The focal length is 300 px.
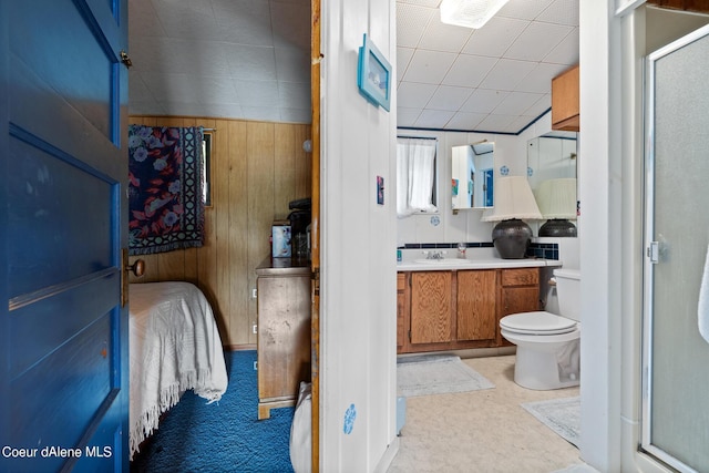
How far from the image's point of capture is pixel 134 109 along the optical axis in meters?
2.52

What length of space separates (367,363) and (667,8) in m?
1.92

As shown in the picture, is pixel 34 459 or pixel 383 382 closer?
pixel 34 459

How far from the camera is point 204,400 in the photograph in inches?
77.0

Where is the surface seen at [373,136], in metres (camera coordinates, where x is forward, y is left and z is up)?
(1.19, -0.08, 0.39)

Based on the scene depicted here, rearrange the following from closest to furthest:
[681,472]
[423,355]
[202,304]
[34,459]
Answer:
[34,459]
[681,472]
[202,304]
[423,355]

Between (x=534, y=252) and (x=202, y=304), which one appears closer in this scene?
(x=202, y=304)

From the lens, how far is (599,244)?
132 cm

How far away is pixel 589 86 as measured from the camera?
1.37 meters

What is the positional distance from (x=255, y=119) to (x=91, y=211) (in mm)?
2299

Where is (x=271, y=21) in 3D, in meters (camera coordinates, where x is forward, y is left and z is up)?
(1.71, 0.47, 1.22)

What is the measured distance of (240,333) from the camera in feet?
9.18

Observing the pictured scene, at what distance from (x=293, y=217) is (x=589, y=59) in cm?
195

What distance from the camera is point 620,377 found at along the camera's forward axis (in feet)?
4.28

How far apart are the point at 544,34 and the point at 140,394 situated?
124 inches

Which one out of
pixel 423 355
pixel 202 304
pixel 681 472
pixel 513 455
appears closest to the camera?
pixel 681 472

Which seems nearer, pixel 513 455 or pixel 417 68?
pixel 513 455

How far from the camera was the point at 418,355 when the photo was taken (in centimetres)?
262

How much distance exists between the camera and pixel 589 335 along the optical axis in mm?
1381

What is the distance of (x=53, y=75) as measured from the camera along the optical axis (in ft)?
1.94

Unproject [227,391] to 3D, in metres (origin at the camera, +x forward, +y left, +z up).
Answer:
(2.05, 0.86, -1.06)

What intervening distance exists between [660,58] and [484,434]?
191cm

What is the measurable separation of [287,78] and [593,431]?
8.96 ft
